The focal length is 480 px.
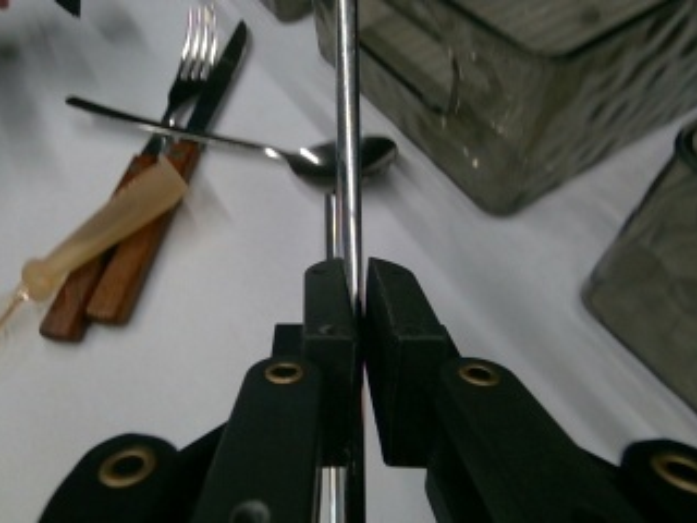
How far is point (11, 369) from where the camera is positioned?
0.18m

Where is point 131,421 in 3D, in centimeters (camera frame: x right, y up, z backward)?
(-8.0, -5.9, -16.7)

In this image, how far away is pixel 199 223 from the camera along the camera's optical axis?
0.698ft

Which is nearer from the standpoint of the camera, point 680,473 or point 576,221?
point 680,473

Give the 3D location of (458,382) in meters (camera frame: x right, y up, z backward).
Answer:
(0.015, -0.017, -0.067)

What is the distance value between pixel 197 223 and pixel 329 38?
11.9 cm

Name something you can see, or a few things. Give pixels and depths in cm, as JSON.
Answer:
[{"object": "metal chopstick", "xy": [345, 131], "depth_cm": 11.4}]

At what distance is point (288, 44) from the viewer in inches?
10.88

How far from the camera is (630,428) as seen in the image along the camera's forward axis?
0.16 metres

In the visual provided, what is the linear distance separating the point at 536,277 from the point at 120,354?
165 millimetres

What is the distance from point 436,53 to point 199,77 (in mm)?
150

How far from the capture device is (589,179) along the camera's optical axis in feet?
0.68

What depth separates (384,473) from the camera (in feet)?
0.49

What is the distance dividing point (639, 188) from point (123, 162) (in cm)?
24.0

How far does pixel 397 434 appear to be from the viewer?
74 millimetres

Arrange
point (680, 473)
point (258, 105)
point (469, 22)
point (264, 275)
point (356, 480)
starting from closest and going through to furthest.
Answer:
point (680, 473) → point (356, 480) → point (469, 22) → point (264, 275) → point (258, 105)

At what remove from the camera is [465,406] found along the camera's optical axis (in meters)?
0.06

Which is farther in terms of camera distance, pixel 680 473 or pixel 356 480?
pixel 356 480
